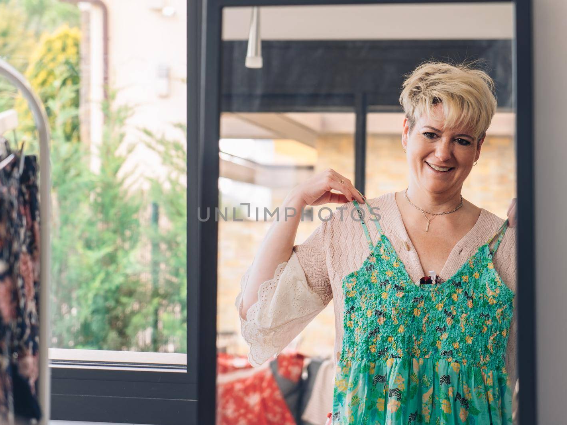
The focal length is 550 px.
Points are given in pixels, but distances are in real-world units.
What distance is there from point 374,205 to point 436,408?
0.46 metres

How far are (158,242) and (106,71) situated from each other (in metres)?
0.57

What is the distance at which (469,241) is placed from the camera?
47.2 inches

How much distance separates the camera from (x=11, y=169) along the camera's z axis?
1.10 metres

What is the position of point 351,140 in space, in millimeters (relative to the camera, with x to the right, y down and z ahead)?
(154, -162, 1239)

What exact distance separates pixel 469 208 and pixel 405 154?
0.18 metres

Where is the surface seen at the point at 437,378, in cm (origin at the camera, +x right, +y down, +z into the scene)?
(33, 35, 117)

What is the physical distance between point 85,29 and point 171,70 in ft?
1.08

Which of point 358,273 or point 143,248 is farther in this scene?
point 143,248

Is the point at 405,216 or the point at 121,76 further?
the point at 121,76

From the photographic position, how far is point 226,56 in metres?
1.26

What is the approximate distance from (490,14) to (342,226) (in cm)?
58

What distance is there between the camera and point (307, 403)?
1.30 meters

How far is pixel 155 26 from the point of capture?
168cm

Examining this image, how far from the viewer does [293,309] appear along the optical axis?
4.12 feet

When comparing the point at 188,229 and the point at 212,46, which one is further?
the point at 188,229

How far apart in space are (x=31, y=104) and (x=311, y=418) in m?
0.91

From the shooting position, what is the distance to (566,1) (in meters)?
1.25

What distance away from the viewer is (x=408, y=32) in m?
1.24

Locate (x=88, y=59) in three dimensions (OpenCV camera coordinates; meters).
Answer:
(-0.62, -0.49, 1.76)

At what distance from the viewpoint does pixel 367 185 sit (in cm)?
124
